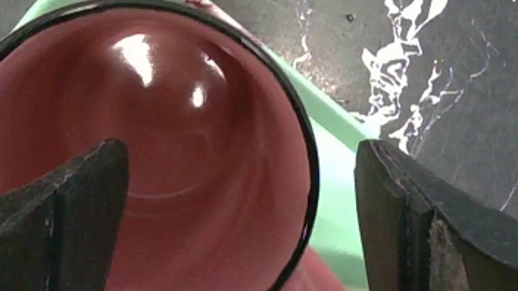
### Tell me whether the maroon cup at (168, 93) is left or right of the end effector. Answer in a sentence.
In the photo, the maroon cup at (168, 93) is found to the left of the gripper.

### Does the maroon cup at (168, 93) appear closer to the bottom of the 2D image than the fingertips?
Nope.

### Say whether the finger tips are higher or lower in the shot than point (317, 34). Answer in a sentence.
In the shot, the finger tips appear lower than point (317, 34).

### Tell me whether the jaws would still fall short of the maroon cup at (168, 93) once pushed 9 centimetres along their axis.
Nope

